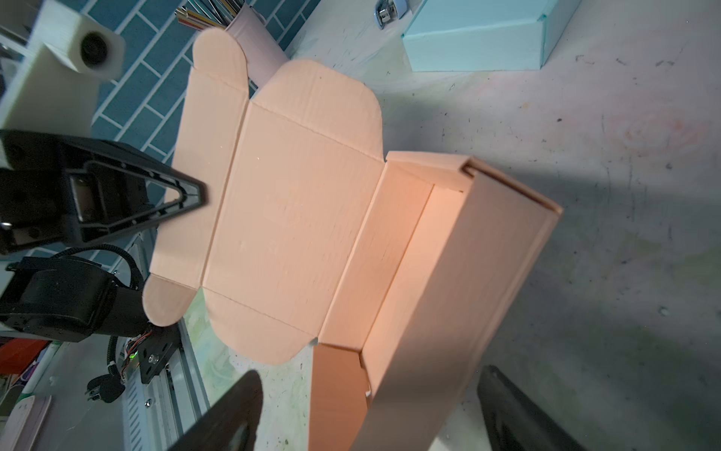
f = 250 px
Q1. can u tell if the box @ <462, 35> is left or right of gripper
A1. Right.

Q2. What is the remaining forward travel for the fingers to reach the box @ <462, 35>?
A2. 25 centimeters.

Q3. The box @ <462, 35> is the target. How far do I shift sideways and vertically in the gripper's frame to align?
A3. Right 10 centimeters; up 14 centimeters.

